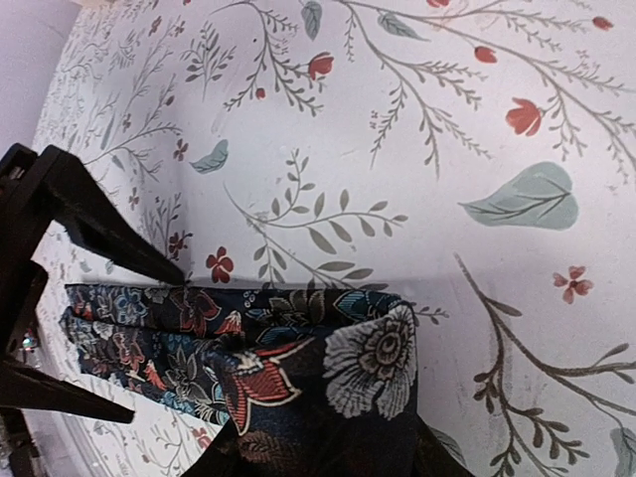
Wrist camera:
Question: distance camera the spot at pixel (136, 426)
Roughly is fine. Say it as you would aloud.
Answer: one hundred ninety-one millimetres

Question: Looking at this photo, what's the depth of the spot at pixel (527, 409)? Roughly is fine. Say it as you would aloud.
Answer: seventy-eight millimetres

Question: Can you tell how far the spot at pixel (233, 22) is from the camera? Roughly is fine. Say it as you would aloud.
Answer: one hundred fifty-two millimetres

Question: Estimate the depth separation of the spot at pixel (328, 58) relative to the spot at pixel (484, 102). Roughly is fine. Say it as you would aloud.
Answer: thirty millimetres

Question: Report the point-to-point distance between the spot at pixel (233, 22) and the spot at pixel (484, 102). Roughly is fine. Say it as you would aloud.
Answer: one hundred thirty-six millimetres

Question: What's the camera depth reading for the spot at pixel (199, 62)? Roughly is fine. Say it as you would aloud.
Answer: one hundred sixty-three millimetres

